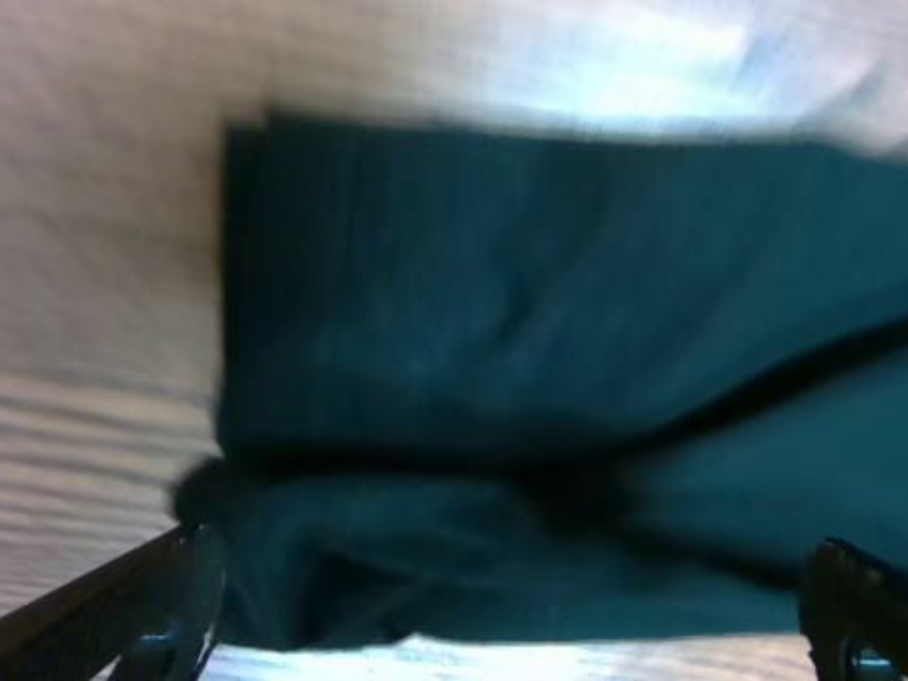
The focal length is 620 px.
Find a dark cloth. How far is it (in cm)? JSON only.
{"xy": [619, 366], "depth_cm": 16.8}
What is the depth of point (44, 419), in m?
0.144
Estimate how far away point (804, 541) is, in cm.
19.0
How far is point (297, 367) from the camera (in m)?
0.152
